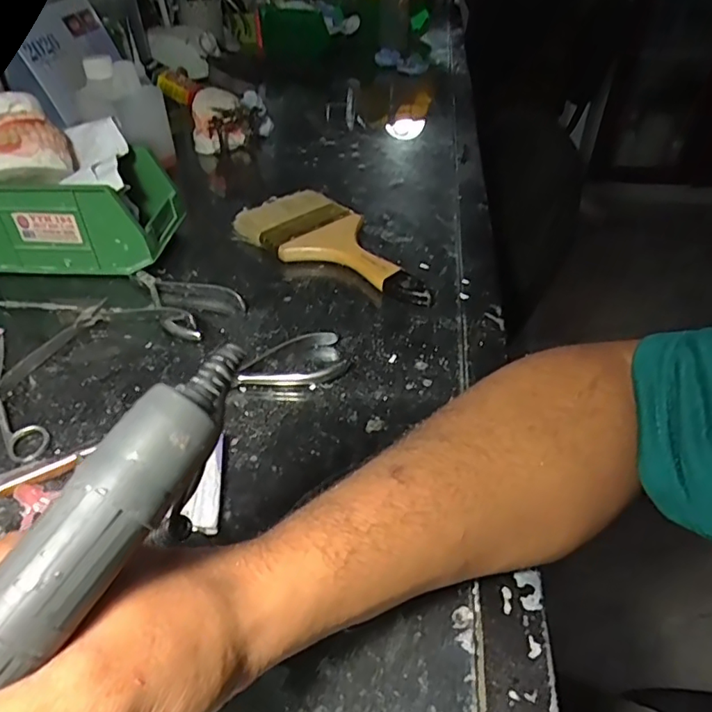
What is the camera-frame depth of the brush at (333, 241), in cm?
51.1
